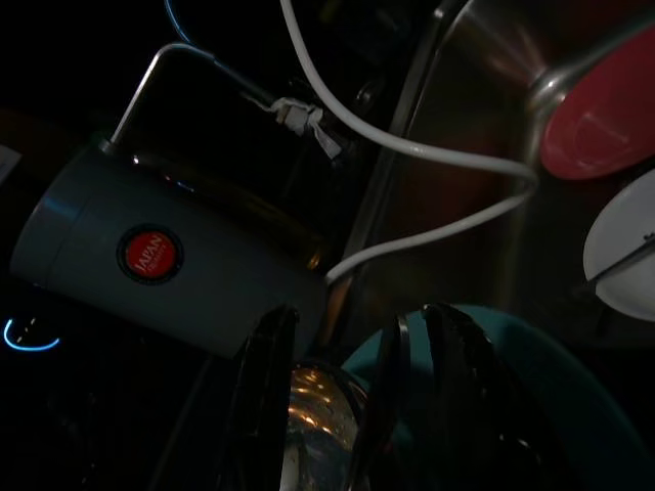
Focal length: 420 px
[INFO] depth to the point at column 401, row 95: 53.9 centimeters
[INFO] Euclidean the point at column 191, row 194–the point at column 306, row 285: 14.5 centimeters
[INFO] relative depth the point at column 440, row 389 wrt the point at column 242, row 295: -27.2 centimeters
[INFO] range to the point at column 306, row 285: 40.2 centimeters
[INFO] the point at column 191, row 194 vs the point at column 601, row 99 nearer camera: the point at column 191, row 194
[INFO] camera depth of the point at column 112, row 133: 34.9 centimeters
